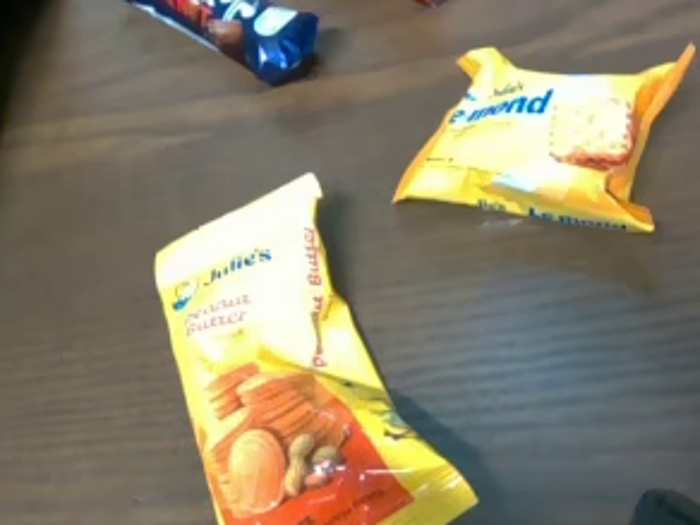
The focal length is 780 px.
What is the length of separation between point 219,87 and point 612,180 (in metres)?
0.171

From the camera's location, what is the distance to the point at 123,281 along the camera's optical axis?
0.276m

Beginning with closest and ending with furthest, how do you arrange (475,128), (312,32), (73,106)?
(475,128) → (312,32) → (73,106)

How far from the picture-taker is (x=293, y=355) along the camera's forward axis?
22.3 cm

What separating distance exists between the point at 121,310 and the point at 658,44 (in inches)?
8.30

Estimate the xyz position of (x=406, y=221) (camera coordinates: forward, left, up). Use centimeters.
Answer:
(26.7, -1.8, 1.4)

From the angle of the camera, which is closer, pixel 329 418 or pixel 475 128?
pixel 329 418

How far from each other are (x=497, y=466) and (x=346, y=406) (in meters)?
0.044

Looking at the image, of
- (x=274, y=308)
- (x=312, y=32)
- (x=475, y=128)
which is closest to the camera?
(x=274, y=308)

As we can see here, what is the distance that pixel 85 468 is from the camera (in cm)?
23.4

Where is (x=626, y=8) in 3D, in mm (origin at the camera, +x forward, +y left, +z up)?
(305, -101, 94)

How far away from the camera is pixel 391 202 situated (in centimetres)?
27.3

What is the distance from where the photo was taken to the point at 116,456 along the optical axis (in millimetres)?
234

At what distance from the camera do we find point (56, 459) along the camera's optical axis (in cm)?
23.8

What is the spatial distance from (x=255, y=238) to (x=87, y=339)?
74mm

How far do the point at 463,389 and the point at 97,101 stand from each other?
0.218 metres

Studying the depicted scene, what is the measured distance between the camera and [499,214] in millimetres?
260

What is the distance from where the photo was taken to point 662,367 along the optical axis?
8.66 inches

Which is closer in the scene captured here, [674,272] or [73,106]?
[674,272]

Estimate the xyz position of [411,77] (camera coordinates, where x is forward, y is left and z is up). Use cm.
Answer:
(30.7, -2.2, 7.1)

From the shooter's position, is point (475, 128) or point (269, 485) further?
point (475, 128)

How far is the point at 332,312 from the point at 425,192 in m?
0.054

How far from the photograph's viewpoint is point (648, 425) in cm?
21.1
